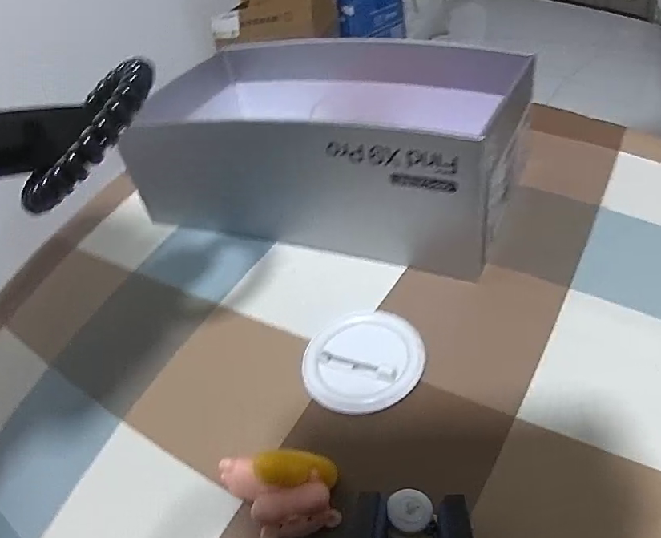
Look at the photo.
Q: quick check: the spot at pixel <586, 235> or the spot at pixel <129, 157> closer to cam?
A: Between the spot at pixel <129, 157> and the spot at pixel <586, 235>, the nearer to the camera turns out to be the spot at pixel <586, 235>.
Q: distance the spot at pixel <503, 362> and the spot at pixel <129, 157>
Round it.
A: The segment joining the spot at pixel <503, 362> and the spot at pixel <129, 157> has a length of 8 in.
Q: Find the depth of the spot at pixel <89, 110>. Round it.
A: The spot at pixel <89, 110> sits 5 in from the camera.
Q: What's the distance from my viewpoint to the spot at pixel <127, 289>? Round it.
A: The z-distance from the camera to the spot at pixel <127, 289> is 9 in.
